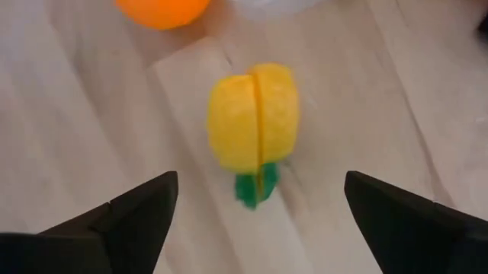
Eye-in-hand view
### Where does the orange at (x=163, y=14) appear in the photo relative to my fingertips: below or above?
above

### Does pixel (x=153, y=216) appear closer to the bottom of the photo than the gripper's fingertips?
yes

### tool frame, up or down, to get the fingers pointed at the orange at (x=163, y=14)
up

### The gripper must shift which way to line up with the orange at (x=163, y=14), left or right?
left

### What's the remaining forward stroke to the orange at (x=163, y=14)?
approximately 1.7 inches

